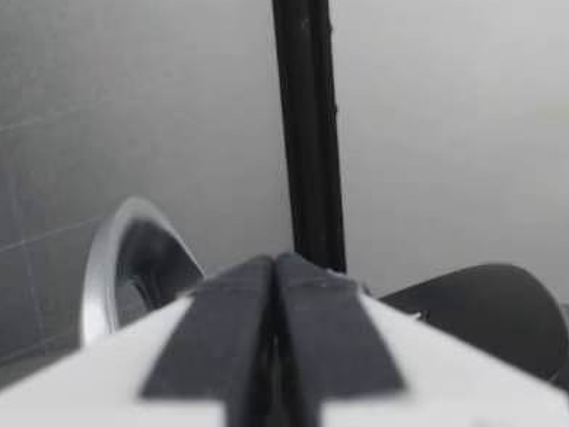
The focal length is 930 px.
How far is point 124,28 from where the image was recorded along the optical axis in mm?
376

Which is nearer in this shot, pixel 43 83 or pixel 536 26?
pixel 43 83

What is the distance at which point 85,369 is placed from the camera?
7.6 centimetres

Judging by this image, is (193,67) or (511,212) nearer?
(193,67)

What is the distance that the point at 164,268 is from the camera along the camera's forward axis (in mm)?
268

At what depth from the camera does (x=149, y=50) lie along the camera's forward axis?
0.385m

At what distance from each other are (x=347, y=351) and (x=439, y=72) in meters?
0.417

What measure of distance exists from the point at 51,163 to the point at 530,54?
286 millimetres

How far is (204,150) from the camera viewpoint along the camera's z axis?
413 mm

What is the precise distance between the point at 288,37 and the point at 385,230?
0.117 metres

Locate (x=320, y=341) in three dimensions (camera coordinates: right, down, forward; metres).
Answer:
(0.003, 0.011, 0.083)

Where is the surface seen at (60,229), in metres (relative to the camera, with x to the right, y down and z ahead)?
(-0.091, 0.007, 0.377)

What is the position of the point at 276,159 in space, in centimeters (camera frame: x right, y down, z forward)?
(-0.4, -2.6, 44.1)

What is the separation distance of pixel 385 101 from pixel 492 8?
0.087 meters

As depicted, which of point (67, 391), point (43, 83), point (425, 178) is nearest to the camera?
point (67, 391)

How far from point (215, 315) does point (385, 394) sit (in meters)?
0.027

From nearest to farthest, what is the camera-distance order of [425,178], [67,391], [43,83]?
[67,391] < [43,83] < [425,178]

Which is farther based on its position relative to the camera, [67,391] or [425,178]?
[425,178]

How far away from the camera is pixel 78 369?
0.076 m

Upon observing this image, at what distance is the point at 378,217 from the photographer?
47.6 centimetres

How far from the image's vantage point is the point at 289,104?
0.435m

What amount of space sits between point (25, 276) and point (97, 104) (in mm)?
75

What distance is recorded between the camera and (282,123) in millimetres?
438
